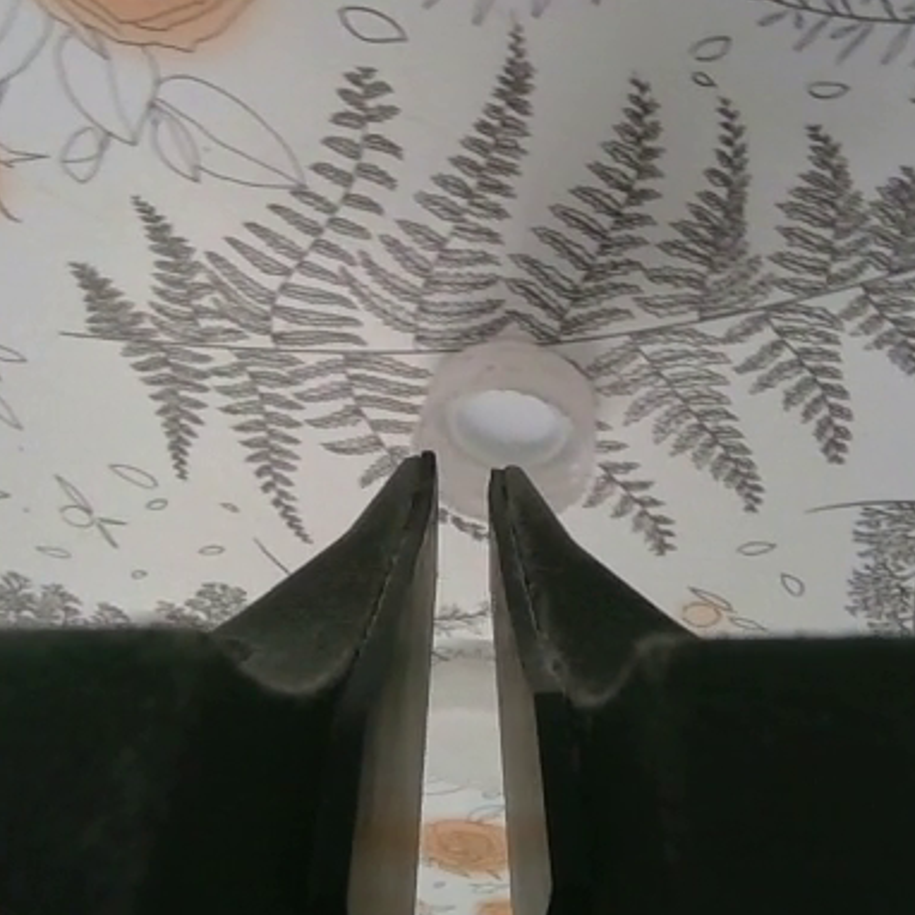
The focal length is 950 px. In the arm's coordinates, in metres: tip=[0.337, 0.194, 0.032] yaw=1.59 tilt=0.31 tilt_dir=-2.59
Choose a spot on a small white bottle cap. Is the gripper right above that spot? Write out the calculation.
Small white bottle cap: at (508, 425)
Going straight down, the gripper lands at: (479, 412)
Error right in the image ~ 0.005 m
Error up in the image ~ -0.003 m
Image right, in the arm's axes = (cos(yaw), sin(yaw)) = (cos(1.59), sin(1.59)) = (-0.019, 1.000)
Image up, in the arm's axes = (-sin(yaw), cos(yaw)) = (-1.000, -0.019)
Move = error right * image right + error up * image up = 0.005 * (-0.019, 1.000) + (-0.003) * (-1.000, -0.019) = (0.003, 0.005) m
New position = tip + move = (0.337, 0.194) + (0.003, 0.005) = (0.340, 0.199) m
Distance to move = sqrt(0.003**2 + 0.005**2) = 0.006 m
Lined up (within 0.02 m)? 0.006 < 0.02, so yes
